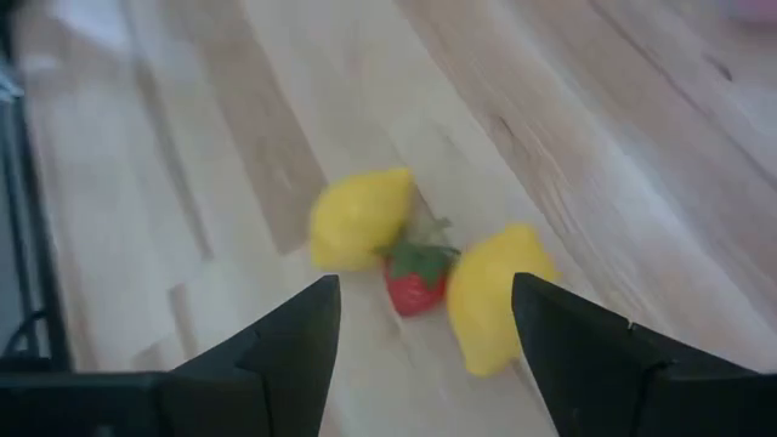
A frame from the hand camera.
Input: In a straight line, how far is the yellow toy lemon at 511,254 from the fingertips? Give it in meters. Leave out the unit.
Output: 0.055
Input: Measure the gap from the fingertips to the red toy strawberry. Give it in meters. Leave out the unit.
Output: 0.062
